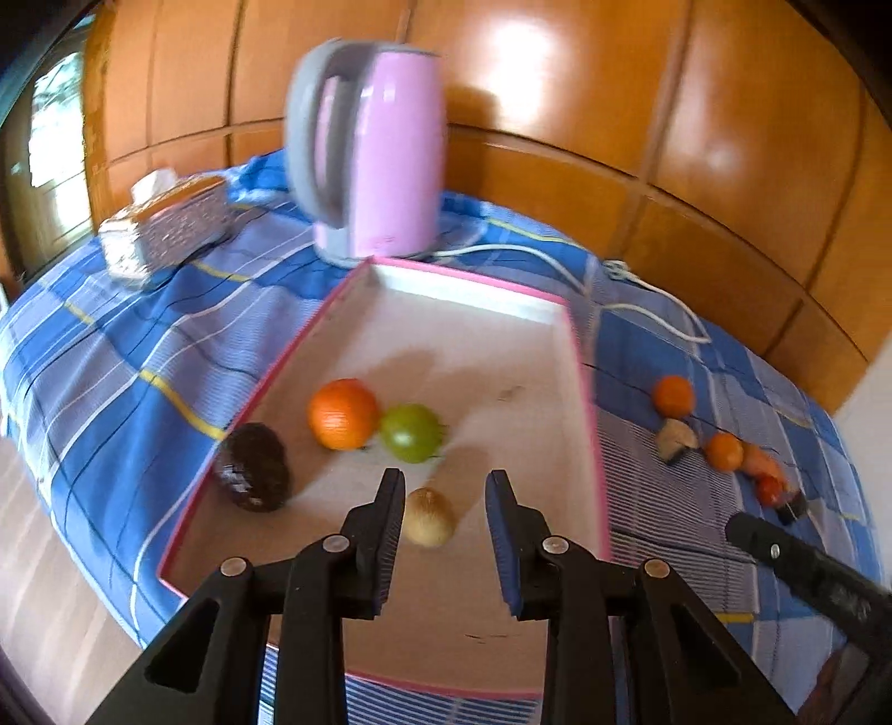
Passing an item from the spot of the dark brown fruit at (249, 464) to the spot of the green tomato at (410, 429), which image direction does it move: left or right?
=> Right.
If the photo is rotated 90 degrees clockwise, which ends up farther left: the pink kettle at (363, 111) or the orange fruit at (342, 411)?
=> The orange fruit.
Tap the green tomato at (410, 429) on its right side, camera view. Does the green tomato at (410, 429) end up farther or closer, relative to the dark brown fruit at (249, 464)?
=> Closer.
